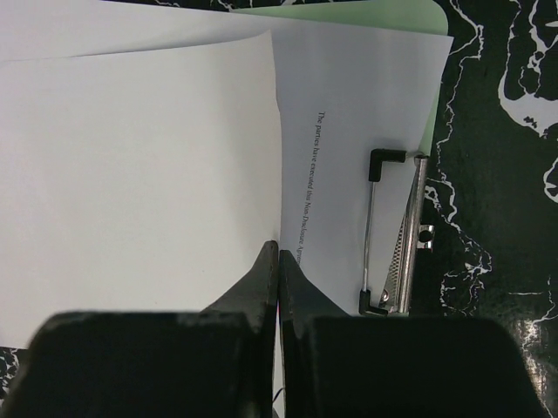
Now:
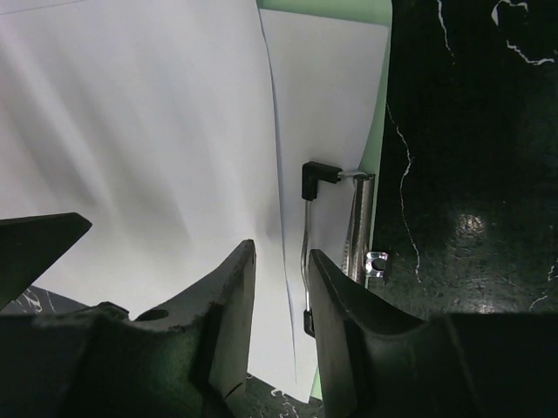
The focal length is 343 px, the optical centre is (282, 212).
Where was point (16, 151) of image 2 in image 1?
out of view
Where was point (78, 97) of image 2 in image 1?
out of view
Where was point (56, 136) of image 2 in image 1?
out of view
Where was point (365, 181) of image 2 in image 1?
moved
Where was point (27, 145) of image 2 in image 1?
out of view
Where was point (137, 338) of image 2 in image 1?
on the gripper
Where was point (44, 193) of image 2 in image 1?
out of view
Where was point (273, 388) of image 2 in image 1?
hidden
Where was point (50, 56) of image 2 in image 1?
out of view
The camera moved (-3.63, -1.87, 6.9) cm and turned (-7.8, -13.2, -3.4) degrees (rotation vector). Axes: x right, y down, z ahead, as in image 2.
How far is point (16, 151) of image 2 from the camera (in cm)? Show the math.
Match in image 1: out of view, so can't triangulate
Depth by eye: about 22.9 cm
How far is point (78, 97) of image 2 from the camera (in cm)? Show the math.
Match in image 1: out of view, so can't triangulate
Depth by eye: about 18.0 cm
